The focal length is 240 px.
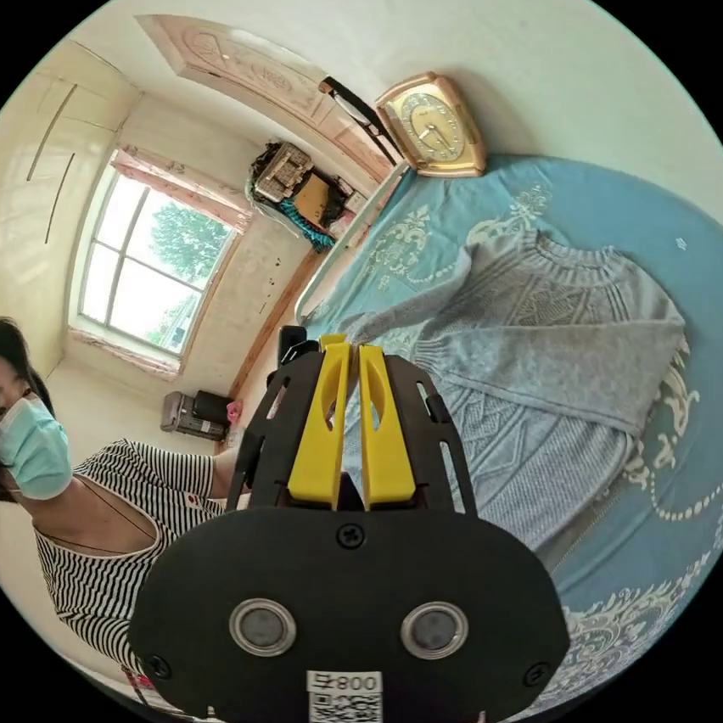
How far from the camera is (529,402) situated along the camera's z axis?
1.107 ft

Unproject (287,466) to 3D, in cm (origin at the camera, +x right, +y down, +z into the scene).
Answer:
(-2.2, 3.1, 6.4)

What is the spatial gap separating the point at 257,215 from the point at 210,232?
0.686m

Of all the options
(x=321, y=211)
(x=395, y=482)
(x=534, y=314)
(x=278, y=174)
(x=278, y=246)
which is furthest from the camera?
(x=278, y=246)

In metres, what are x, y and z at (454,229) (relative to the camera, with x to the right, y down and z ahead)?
(0.272, -0.376, 0.591)

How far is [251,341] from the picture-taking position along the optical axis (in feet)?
10.795

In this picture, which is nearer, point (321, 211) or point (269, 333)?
point (321, 211)

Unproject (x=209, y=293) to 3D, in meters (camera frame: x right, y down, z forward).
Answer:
(-1.996, -0.880, 2.638)

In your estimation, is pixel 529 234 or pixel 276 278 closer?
pixel 529 234

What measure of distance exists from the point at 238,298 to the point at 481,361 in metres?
3.166

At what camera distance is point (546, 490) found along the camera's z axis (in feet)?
0.875

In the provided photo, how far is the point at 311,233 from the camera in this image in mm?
2137

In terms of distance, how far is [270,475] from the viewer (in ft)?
0.201

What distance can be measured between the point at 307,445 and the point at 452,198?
2.752ft

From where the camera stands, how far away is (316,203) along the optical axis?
77.66 inches

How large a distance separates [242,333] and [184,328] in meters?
0.954

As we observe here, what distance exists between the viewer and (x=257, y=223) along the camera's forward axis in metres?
2.384

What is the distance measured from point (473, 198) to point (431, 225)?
0.161 metres

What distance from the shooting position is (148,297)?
2.441 metres

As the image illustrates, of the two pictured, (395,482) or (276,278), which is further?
(276,278)

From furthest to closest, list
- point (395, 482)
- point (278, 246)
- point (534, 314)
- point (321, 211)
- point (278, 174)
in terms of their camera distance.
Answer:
point (278, 246) > point (321, 211) > point (278, 174) > point (534, 314) > point (395, 482)

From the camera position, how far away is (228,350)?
10.559 feet

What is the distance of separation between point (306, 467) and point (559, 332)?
0.446 metres
